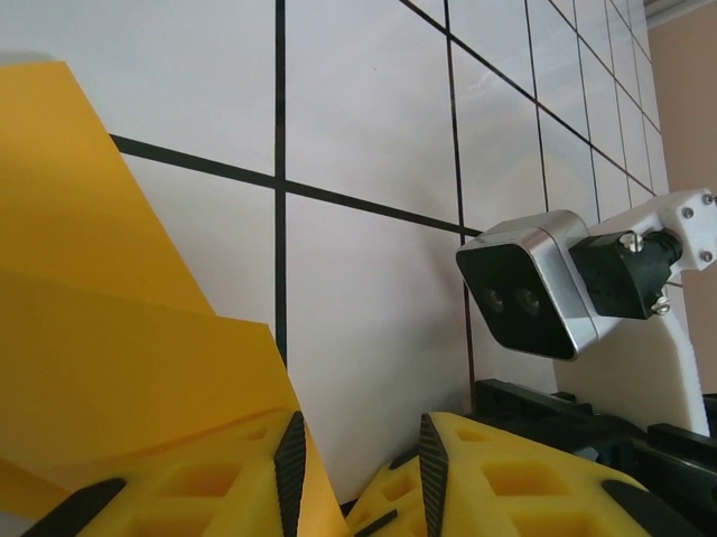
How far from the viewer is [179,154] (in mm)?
114

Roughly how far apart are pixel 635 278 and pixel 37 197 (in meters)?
0.139

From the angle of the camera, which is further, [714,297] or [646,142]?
[714,297]

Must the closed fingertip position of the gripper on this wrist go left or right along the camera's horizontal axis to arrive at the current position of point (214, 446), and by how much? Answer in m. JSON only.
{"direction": "left", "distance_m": 0.025}

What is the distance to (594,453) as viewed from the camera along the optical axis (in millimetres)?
118

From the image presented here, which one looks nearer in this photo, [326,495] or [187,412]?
[187,412]

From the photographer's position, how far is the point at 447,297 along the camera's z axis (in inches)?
7.47

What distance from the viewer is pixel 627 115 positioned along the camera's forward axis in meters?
0.461

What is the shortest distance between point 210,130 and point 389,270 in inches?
3.10

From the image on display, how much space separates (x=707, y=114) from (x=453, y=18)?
22.83 inches

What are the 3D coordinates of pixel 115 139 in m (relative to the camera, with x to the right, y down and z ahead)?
(-0.057, -0.031, 0.104)

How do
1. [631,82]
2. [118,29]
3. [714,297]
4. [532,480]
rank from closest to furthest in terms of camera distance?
1. [532,480]
2. [118,29]
3. [631,82]
4. [714,297]

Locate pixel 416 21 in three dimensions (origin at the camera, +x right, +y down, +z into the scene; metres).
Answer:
(0.027, -0.113, 0.200)

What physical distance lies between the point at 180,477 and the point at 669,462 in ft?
0.405

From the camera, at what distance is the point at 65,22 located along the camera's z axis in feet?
0.326

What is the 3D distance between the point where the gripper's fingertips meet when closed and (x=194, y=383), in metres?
0.036

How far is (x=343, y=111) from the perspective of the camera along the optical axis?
0.521 ft

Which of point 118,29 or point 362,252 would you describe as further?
point 362,252

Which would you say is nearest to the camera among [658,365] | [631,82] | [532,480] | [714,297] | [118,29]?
[532,480]

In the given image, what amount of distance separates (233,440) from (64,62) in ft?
0.292

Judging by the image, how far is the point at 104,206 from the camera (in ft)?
0.270

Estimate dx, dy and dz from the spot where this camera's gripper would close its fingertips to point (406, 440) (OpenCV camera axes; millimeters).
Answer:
(17, 27, 67)

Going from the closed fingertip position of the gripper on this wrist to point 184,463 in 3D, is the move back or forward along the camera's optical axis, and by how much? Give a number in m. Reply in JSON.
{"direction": "back", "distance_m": 0.024}

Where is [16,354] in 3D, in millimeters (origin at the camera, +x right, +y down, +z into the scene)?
(-54, 13, 70)

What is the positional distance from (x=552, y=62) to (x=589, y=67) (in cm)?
9.3

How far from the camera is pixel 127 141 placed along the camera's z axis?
0.346ft

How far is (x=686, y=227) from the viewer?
0.131m
